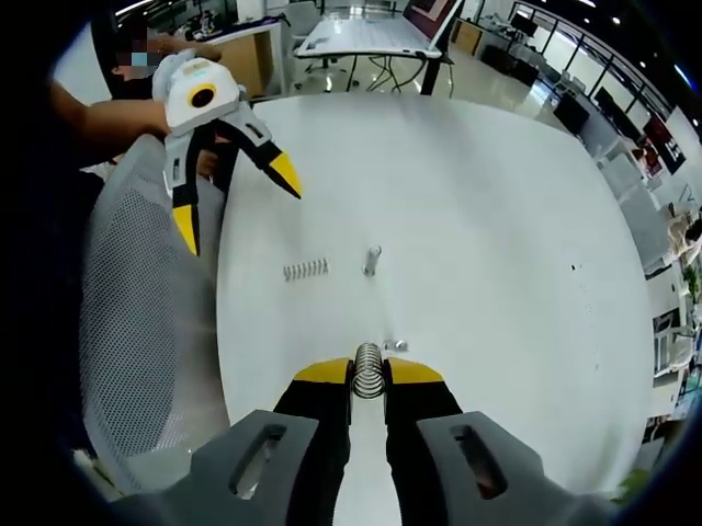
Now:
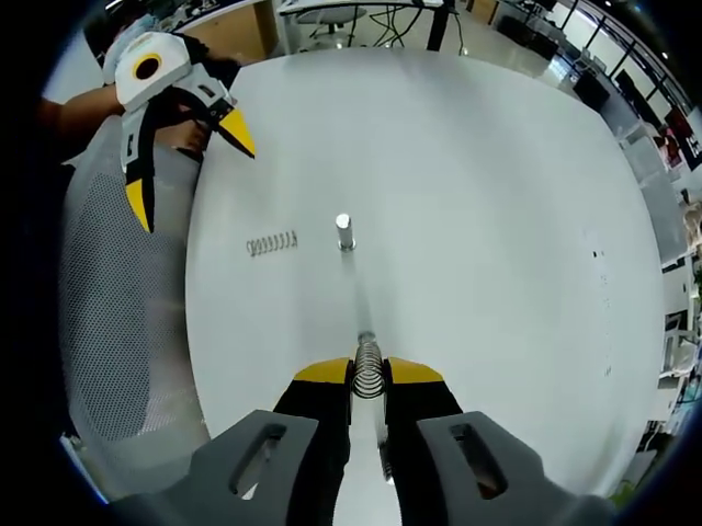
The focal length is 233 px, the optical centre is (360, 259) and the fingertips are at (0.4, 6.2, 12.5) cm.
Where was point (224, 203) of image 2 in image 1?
[256, 232]
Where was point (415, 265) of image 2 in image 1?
[424, 286]
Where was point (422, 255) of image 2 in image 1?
[430, 277]
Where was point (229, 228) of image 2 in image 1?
[263, 255]
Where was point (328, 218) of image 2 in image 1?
[353, 247]
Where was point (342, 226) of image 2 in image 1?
[375, 253]
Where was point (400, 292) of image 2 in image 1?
[414, 308]
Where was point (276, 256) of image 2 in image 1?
[309, 281]
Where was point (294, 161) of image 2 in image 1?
[320, 197]
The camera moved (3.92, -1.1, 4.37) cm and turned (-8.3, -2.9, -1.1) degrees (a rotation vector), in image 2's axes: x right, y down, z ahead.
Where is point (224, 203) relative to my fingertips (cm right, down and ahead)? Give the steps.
Match in image 1: (256, 232)
Lens distortion: too large to triangulate
Depth by eye ≈ 23.6 cm
Right of the camera ≈ -16.0 cm
Down from the camera ≈ -6.7 cm
From the fingertips = (right, down, depth) - fingertips = (-16.0, -6.7, 23.6) - (0.4, 6.2, 12.5) = (-16.4, -12.9, 11.1) cm
Would the fingertips close on that exact spot? no
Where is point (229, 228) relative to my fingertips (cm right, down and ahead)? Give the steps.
Match in image 1: (263, 255)
Lens distortion: too large to triangulate
Depth by eye ≈ 22.8 cm
Right of the camera ≈ -14.4 cm
Down from the camera ≈ -3.5 cm
From the fingertips = (right, down, depth) - fingertips = (-14.4, -3.5, 22.8) - (0.4, 6.2, 12.5) = (-14.8, -9.7, 10.3) cm
Would the fingertips close on that exact spot? no
